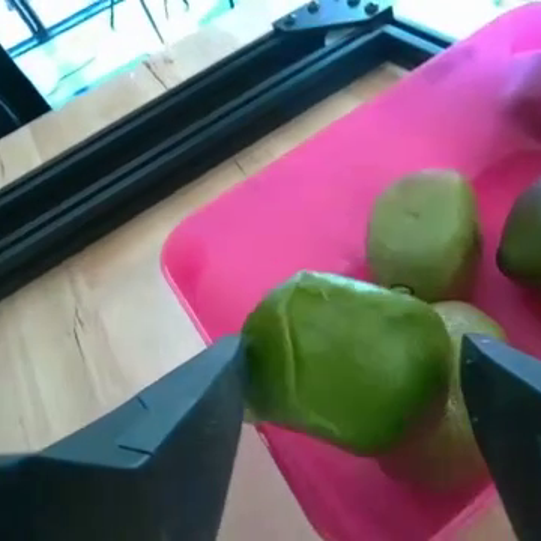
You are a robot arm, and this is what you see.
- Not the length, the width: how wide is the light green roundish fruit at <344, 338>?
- 4.6 cm
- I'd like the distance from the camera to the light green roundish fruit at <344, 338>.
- 10.1 cm
